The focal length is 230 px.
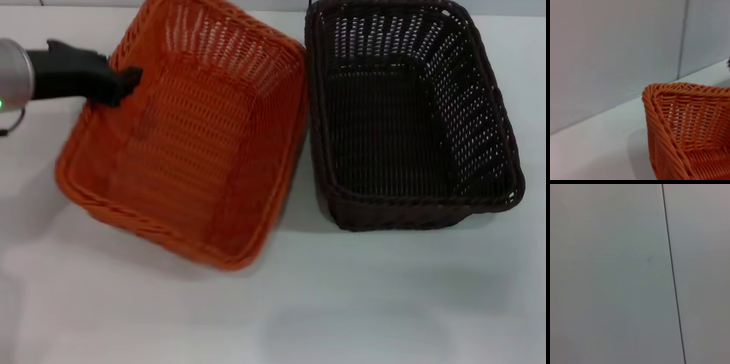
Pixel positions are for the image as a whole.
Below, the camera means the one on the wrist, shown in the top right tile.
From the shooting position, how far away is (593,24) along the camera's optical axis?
42.3cm

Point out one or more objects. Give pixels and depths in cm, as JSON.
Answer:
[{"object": "grey wall", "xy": [594, 56], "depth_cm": 47.2}]

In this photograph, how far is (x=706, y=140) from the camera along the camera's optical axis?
1.496 ft

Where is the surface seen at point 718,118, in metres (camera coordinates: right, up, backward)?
(0.147, -0.054, -0.436)

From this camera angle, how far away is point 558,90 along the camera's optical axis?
47.2 cm

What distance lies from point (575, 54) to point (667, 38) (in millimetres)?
214

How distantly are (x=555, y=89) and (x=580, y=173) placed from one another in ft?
0.573

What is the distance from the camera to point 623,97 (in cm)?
58.5

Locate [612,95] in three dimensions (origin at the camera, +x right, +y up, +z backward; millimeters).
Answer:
(-67, -14, -563)

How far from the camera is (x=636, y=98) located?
59.8 cm

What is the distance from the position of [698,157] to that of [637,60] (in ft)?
0.829

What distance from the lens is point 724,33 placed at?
23.72 inches

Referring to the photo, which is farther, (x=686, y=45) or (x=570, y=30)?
(x=686, y=45)

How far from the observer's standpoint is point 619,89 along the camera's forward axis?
56.3 cm

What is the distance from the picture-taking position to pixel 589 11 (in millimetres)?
403

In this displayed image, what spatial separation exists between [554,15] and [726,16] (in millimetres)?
403
